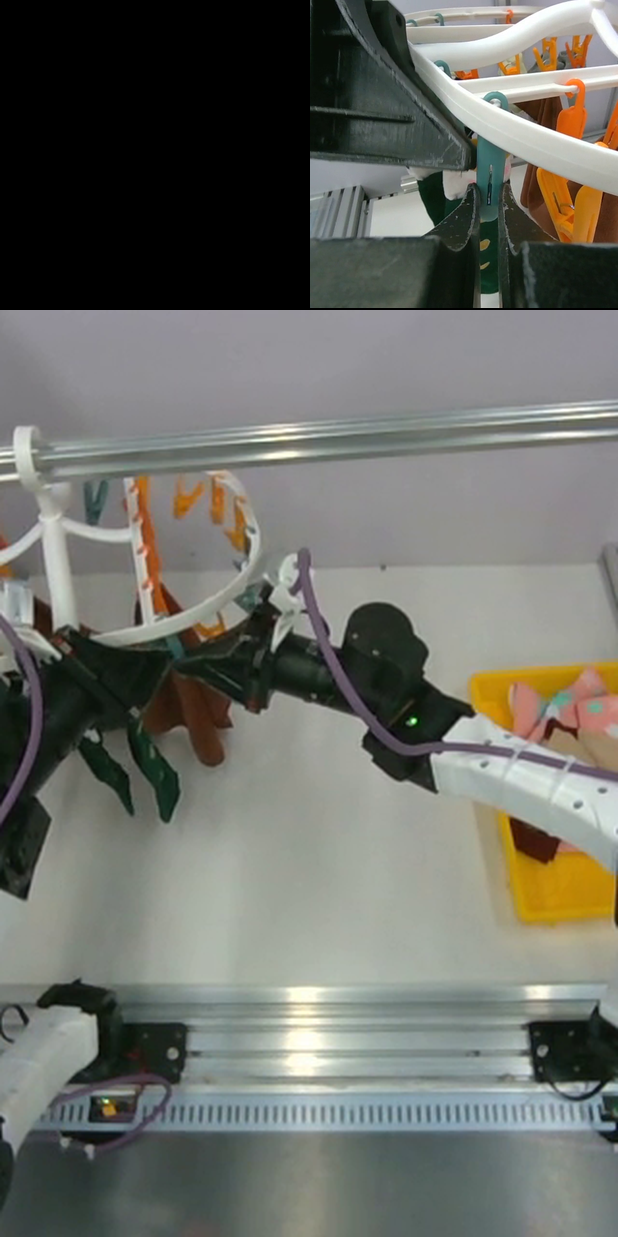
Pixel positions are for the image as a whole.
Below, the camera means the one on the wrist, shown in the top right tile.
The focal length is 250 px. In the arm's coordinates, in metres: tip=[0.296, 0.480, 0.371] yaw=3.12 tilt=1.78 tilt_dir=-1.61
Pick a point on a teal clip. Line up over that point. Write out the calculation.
Teal clip: pixel (488, 169)
Spot straight below the gripper: (491, 190)
Error right in the picture ~ -0.001 m
Error up in the picture ~ -0.010 m (measured parallel to the ground, though from here the point appears above the landing spot)
Picture right, in the arm's axes = (cos(yaw), sin(yaw)) = (cos(3.12), sin(3.12)) = (-1.000, 0.022)
Picture up, in the arm's axes = (-sin(yaw), cos(yaw)) = (-0.022, -1.000)
Move = error right * picture right + error up * picture up = -0.001 * (-1.000, 0.022) + (-0.010) * (-0.022, -1.000) = (0.001, 0.010) m
Goal = tip + move = (0.296, 0.480) + (0.001, 0.010) = (0.297, 0.490) m
Distance to move = sqrt(0.001**2 + 0.010**2) = 0.010 m
Already lined up (within 0.02 m)? 0.010 < 0.02, so yes
